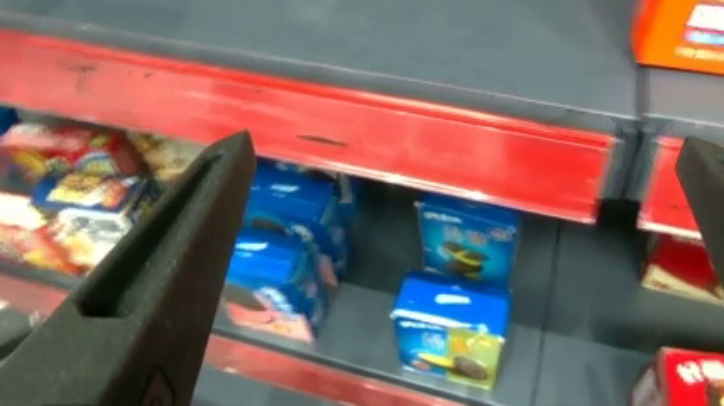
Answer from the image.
Q: Is the breadth of the waffle box located at x=450, y=313 smaller than 0.059 m?
a) Yes
b) No
A: b
Q: Could you estimate how far the waffle box located at x=450, y=313 is from the camera?
a) 0.218 m
b) 0.475 m
c) 0.100 m
A: b
